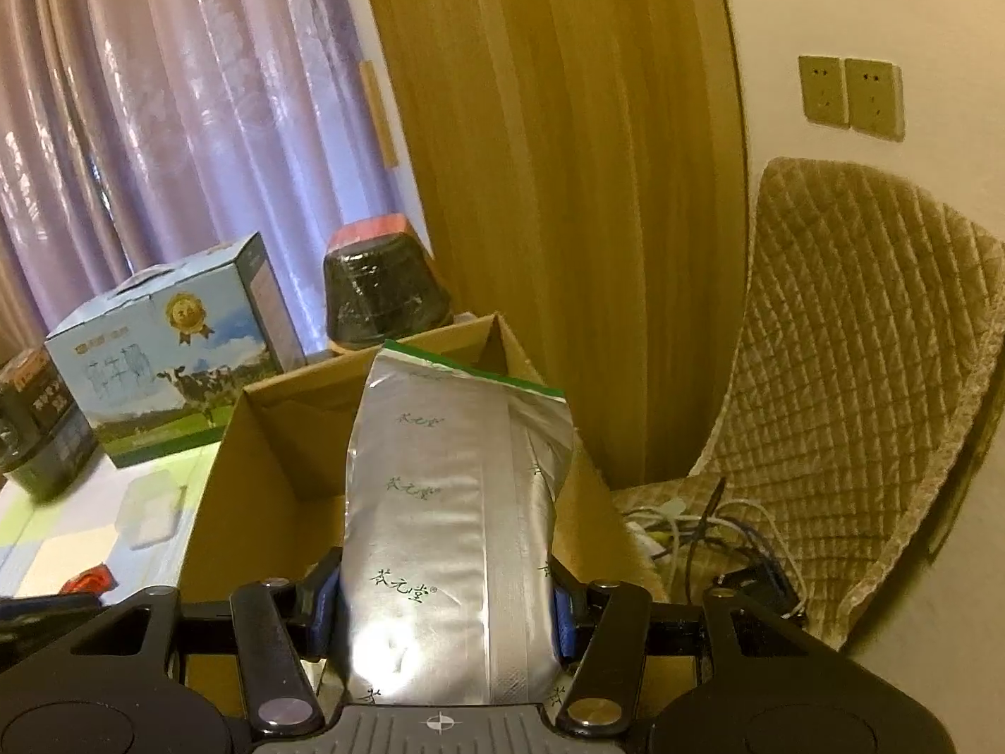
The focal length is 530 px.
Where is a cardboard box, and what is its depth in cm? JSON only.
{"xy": [270, 513], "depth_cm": 38.4}
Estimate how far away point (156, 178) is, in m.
1.206
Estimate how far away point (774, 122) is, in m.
0.525
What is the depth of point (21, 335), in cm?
131.4
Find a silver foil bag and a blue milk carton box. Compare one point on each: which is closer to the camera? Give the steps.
Silver foil bag: pixel (458, 462), depth ≈ 13.1 cm
Blue milk carton box: pixel (156, 360), depth ≈ 52.2 cm
Depths: 13.1 < 52.2
Closer to the camera: silver foil bag
